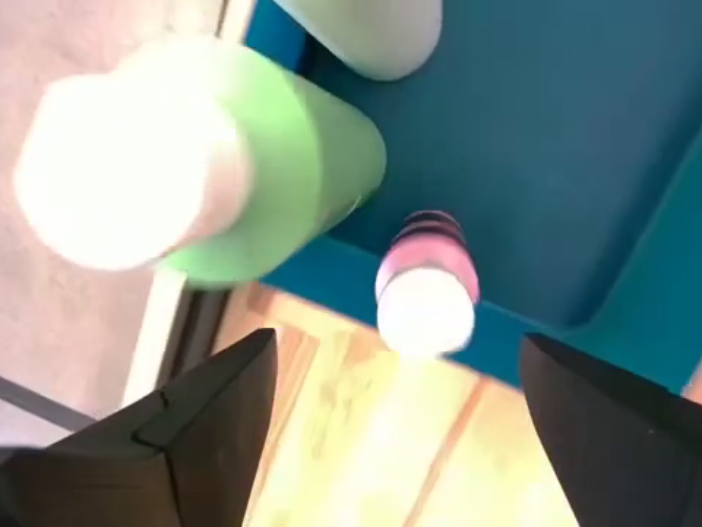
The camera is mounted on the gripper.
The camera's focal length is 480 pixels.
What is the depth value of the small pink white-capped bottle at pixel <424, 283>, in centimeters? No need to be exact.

It's 13 cm away.

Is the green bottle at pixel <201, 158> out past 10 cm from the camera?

no

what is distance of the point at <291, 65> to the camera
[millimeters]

The camera is 200 mm from the point at <291, 65>.

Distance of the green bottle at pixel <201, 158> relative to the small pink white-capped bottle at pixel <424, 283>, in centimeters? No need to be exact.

Roughly 8 cm.

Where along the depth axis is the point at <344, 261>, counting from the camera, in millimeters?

It's roughly 217 mm from the lens.

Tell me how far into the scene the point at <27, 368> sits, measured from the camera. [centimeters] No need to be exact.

About 132 cm.

